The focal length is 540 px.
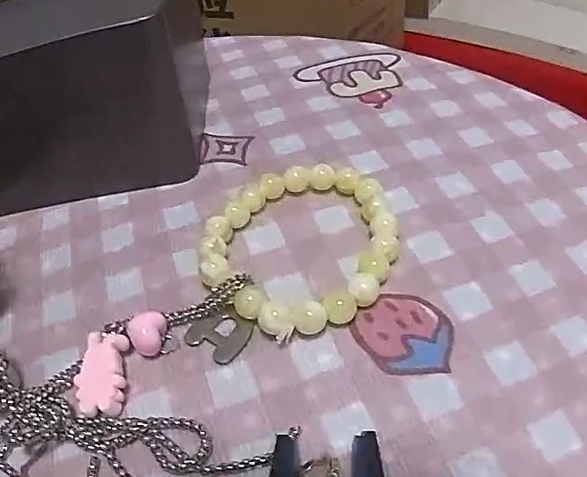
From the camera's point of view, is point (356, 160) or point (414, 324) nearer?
point (414, 324)

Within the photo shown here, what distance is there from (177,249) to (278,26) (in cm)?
72.6

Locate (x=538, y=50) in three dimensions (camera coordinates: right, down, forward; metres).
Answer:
(0.504, -0.412, 1.021)

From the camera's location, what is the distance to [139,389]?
14.3 centimetres

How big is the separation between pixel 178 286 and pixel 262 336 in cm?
3.4

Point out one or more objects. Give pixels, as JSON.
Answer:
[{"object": "tangled silver chain", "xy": [114, 430]}, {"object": "yellow bead bracelet", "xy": [299, 182]}]

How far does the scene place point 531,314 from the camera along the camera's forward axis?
14.9 cm

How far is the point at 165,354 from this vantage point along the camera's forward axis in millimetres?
151

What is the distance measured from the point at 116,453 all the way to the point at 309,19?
0.773 metres

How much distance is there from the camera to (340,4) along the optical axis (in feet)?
2.525

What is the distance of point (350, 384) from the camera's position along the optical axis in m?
0.138

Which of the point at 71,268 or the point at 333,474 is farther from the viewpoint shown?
the point at 71,268

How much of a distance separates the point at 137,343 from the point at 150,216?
61mm

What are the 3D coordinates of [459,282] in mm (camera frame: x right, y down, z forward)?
(50, 13, 160)

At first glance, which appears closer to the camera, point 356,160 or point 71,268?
point 71,268

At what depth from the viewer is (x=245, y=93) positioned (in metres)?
0.252

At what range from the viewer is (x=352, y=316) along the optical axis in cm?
15.0

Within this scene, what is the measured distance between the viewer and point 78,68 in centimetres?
16.9
